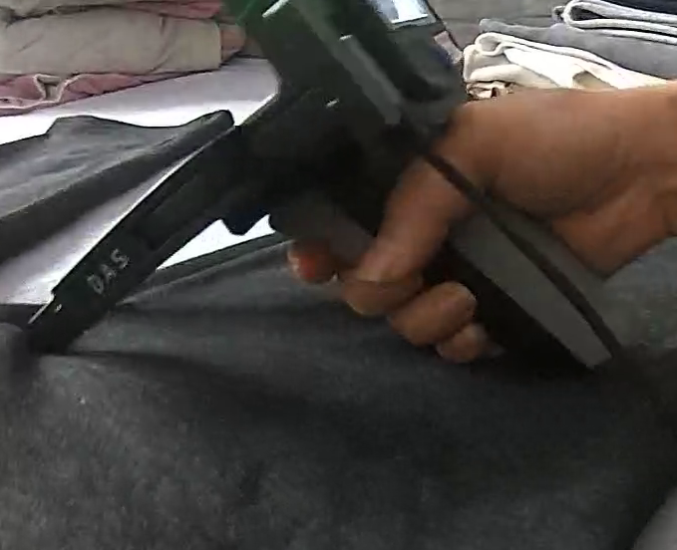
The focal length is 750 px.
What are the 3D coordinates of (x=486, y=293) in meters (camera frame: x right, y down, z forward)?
(0.046, 0.005, 0.232)

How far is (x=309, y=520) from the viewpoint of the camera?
17.6 cm

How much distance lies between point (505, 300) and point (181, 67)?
1.021m

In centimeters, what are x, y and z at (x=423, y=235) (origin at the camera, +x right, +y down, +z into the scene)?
(2.4, -1.2, 21.6)

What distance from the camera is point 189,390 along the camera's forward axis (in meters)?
0.230

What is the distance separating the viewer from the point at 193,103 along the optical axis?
0.860m

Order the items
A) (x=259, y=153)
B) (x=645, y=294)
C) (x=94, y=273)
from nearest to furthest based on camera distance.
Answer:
1. (x=259, y=153)
2. (x=94, y=273)
3. (x=645, y=294)

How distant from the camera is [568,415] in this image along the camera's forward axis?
8.36 inches

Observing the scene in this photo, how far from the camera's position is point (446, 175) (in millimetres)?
208

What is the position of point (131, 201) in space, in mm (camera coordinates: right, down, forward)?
(-136, -52, 479)

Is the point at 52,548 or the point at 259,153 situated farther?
the point at 259,153

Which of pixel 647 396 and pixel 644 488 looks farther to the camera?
pixel 647 396

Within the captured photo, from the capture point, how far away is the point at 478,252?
221 mm

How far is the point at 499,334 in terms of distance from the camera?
0.238 meters

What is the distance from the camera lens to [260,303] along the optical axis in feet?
0.943

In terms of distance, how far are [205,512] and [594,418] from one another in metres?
0.116

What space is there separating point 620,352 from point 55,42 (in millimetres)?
978

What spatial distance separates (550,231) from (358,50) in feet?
0.286

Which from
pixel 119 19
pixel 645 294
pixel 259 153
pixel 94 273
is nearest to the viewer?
pixel 259 153

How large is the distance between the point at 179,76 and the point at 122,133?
0.507 m

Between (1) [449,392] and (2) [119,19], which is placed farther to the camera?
(2) [119,19]

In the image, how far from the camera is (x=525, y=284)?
0.724 feet

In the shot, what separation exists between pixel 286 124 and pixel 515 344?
0.104 m
